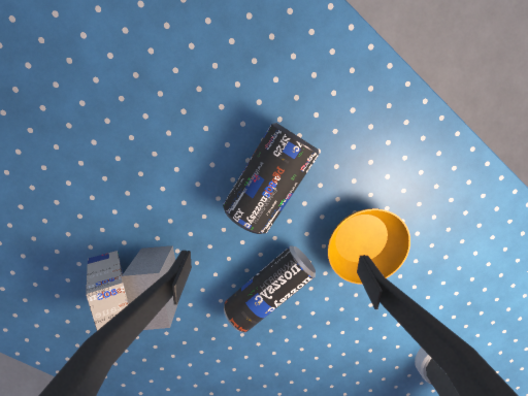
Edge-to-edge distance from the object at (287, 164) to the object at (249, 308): 4.5 cm
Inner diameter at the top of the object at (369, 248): 10.8 cm
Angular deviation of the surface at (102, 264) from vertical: 0°
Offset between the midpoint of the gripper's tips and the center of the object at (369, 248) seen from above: 17.1 cm
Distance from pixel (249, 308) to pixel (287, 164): 20.4 cm
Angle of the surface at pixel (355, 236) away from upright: 90°
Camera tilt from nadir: 19°
